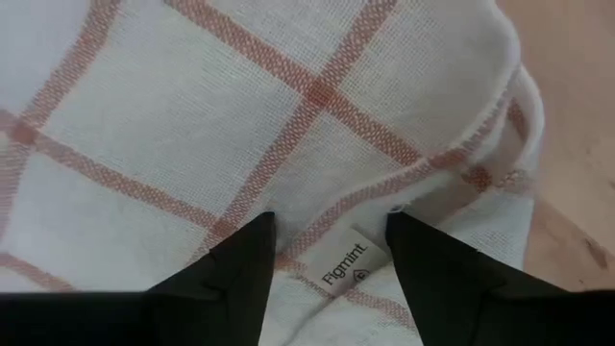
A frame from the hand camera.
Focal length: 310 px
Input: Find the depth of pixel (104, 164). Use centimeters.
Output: 10.5 centimeters.
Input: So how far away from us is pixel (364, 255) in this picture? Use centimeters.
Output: 11.2 centimeters.
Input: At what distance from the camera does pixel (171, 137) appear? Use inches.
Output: 4.0 inches.
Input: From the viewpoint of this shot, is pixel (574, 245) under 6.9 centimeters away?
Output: No.
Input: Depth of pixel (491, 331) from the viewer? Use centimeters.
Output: 5.7 centimeters.
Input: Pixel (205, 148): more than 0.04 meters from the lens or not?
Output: Yes.
